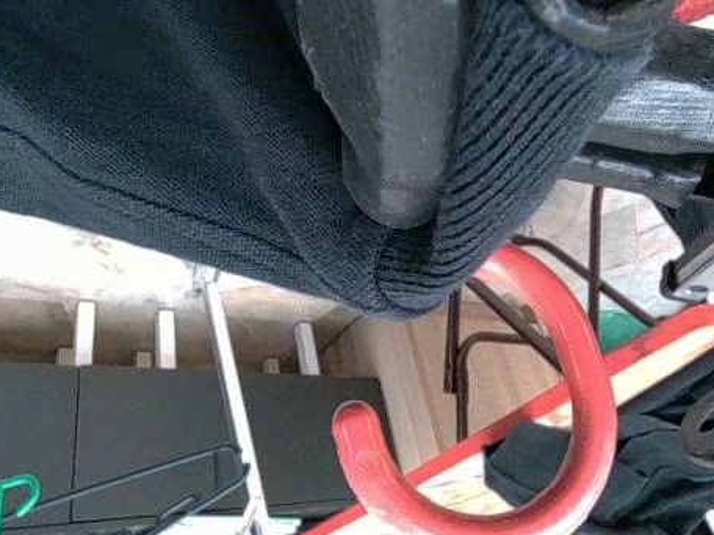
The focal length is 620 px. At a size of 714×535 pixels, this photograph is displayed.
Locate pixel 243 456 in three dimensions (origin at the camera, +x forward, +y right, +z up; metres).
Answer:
(0.881, -0.159, -0.265)

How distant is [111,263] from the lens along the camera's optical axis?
3.832ft

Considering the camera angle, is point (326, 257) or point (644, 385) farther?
point (644, 385)

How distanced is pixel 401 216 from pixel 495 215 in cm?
1.3

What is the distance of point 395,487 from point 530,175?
0.056m

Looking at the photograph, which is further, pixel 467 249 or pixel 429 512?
pixel 429 512

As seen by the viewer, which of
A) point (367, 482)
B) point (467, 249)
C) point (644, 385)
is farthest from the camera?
point (644, 385)

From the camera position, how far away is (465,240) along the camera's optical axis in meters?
0.074

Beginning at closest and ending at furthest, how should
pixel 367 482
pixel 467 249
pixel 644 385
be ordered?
pixel 467 249 → pixel 367 482 → pixel 644 385

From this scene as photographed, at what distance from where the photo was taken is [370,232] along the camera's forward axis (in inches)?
3.28

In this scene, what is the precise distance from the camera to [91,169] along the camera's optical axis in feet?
0.333

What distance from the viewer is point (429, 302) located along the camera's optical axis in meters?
0.086

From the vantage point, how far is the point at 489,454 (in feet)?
2.226

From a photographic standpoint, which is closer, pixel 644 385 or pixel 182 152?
pixel 182 152

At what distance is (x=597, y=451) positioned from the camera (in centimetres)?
10.0

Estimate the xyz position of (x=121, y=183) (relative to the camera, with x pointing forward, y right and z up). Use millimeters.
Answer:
(100, -37, 13)

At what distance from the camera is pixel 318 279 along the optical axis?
0.093m

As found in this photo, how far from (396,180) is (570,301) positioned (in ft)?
0.150

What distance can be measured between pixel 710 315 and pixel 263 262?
552 millimetres

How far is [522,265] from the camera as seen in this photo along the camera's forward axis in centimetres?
9.8

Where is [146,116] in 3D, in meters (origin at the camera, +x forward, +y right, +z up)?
(0.102, -0.034, 0.024)

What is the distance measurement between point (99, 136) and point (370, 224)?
50 mm

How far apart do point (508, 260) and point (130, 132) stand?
64 mm
